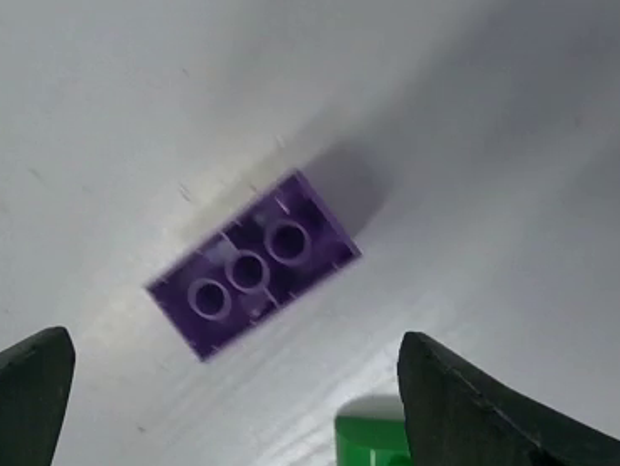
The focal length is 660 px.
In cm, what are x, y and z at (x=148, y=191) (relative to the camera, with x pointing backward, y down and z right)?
(-22.5, -1.4, -5.6)

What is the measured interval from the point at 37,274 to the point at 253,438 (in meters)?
0.103

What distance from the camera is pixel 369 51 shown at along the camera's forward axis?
0.199 meters

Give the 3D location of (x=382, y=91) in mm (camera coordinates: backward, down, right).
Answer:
(-201, -42, 21)

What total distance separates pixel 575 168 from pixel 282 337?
10.6 centimetres

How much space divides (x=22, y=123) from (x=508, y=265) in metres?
0.172

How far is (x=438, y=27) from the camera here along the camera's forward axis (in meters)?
0.194

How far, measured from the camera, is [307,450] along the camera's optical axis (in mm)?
235

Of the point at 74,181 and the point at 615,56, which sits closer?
the point at 615,56

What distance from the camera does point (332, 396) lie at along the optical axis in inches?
8.96

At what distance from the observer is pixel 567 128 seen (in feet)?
0.632

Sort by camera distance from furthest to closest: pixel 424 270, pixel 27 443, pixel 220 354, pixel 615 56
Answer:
pixel 220 354 → pixel 424 270 → pixel 615 56 → pixel 27 443

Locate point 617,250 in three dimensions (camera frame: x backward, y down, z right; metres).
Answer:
(-0.197, 0.005, 0.088)

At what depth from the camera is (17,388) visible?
0.113m

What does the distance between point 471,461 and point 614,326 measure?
12.3cm

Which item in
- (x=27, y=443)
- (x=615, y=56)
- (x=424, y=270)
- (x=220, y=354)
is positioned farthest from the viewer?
(x=220, y=354)

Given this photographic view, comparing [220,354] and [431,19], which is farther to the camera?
[220,354]

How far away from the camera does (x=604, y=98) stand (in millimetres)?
189

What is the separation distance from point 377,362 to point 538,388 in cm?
5.1

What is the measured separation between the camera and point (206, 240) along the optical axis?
0.203 m

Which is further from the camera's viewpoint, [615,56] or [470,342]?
[470,342]

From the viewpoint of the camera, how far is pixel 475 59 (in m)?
0.194
